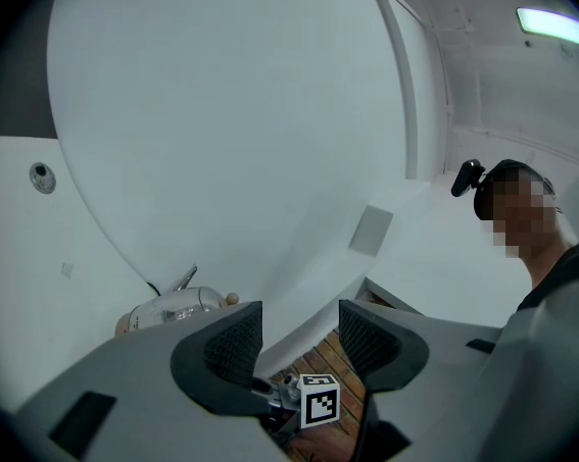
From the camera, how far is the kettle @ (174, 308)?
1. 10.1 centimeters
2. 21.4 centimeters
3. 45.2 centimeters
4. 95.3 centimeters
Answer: 2. 21.4 centimeters
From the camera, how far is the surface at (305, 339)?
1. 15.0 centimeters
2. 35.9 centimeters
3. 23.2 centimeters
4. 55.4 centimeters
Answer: 4. 55.4 centimeters
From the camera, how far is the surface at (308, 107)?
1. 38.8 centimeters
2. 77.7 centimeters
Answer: 1. 38.8 centimeters
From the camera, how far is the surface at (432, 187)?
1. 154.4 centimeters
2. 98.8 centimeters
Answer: 2. 98.8 centimeters
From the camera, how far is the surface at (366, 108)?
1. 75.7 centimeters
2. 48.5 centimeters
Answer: 2. 48.5 centimeters
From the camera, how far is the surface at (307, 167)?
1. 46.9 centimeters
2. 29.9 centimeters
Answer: 1. 46.9 centimeters
